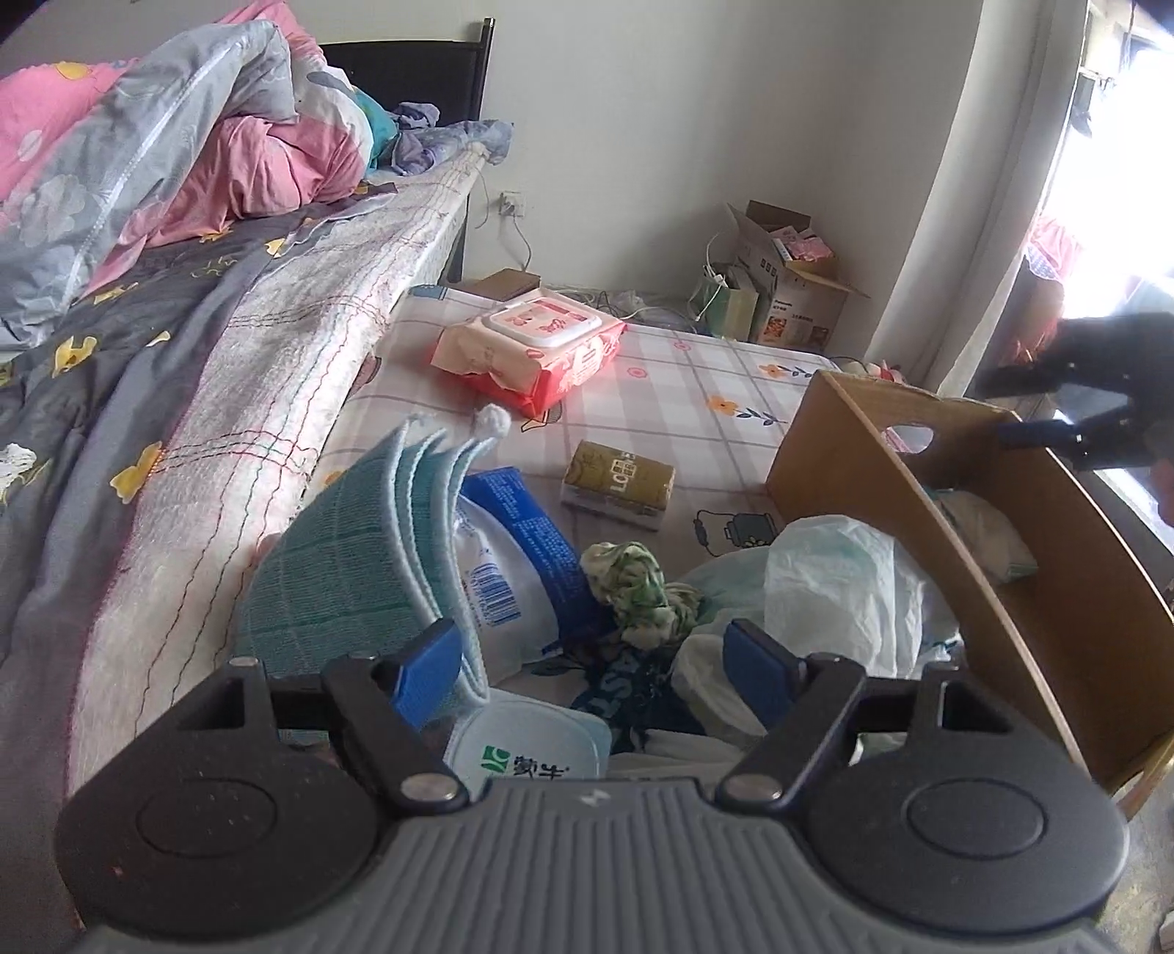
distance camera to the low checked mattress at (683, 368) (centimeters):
60
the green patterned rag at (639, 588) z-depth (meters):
0.26
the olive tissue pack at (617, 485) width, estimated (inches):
2
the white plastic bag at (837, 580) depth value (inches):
9
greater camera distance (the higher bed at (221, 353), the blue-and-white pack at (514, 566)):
higher bed
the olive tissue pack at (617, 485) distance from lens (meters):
0.38
